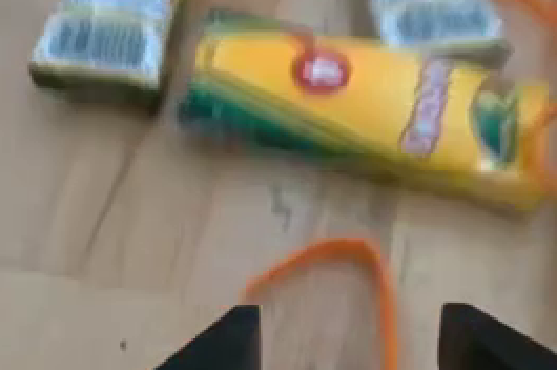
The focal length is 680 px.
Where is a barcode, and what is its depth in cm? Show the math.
Position in the image: (99, 43)
Opposite edges: (52, 38), (146, 48)
Apparent span = √((146 - 52)² + (48 - 38)²) = 95 px
Real span ≈ 2.5 cm
Distance from the camera = focal length · real span / apparent span = 680 · 2.5 / 95 = 17.9 cm
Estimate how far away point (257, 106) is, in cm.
17.4
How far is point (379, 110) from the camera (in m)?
0.170
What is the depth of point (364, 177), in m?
0.184
